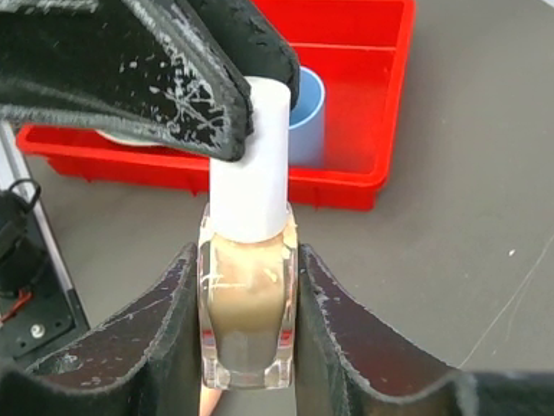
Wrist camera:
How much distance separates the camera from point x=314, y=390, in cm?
about 9.0 centimetres
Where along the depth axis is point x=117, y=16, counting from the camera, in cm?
about 9.3 centimetres
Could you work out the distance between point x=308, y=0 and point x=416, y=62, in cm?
about 16.1 centimetres
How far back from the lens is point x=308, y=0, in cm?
about 71.2 centimetres
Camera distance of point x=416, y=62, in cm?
about 72.9 centimetres
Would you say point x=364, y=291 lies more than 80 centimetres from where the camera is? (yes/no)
no
